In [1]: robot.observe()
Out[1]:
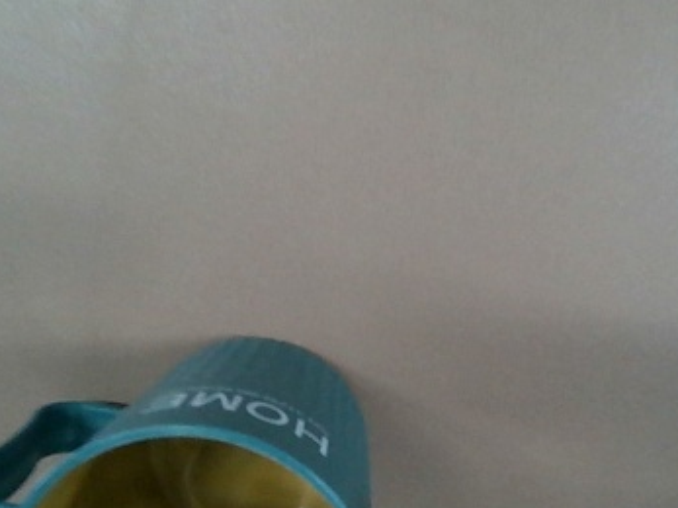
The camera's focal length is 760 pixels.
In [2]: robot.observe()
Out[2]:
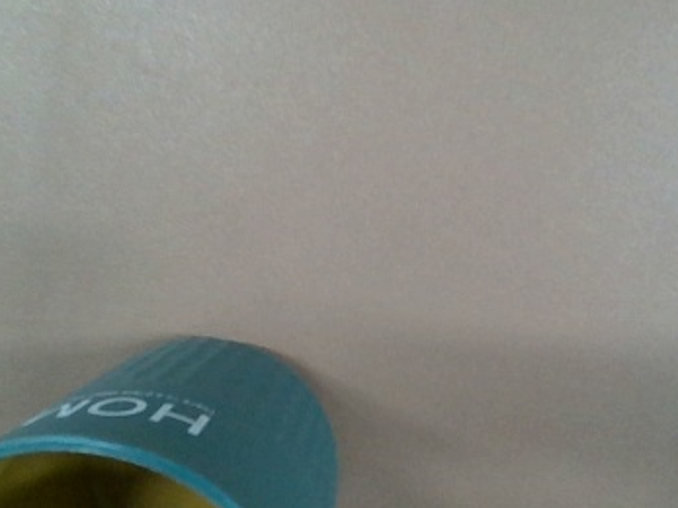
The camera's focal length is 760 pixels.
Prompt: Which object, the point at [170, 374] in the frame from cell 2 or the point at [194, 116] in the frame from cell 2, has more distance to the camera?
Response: The point at [194, 116] in the frame from cell 2

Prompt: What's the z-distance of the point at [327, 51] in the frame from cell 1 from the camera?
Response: About 9.4 in

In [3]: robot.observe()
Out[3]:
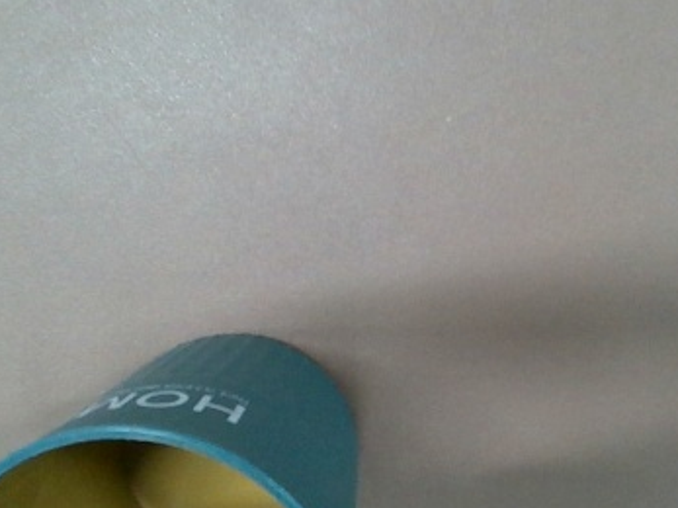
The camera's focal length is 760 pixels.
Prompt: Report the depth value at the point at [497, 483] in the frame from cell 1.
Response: About 10.0 in

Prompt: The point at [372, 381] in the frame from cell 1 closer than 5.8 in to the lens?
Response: No

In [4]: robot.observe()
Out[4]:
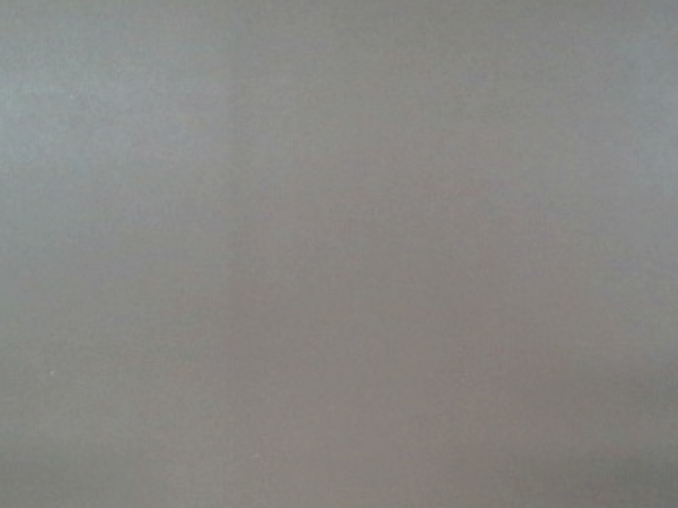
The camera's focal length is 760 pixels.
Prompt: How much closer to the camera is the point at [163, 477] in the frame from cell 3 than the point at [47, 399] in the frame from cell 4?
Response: 13.8 in

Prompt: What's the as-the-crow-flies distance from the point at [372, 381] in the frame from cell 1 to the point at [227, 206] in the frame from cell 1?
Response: About 2.9 in

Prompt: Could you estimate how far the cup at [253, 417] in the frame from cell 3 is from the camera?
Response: About 6.5 in

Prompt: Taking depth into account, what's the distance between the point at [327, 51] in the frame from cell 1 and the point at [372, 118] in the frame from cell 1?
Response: About 1.0 in

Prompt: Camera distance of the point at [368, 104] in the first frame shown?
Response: About 9.5 in

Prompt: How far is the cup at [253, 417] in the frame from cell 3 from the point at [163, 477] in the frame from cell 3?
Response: About 3.4 in

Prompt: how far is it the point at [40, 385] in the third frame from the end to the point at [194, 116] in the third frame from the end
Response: About 3.6 in

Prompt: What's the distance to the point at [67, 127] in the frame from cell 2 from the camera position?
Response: About 8.6 in

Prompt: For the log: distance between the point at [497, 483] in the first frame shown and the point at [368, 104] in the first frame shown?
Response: About 5.3 in

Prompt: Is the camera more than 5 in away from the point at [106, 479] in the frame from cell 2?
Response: Yes

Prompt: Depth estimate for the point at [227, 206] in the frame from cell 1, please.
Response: About 9.7 in

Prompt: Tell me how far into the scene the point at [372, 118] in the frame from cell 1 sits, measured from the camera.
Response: About 9.5 in

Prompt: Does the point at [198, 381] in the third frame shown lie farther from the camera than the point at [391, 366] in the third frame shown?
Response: No

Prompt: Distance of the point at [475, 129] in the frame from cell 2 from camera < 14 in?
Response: Yes

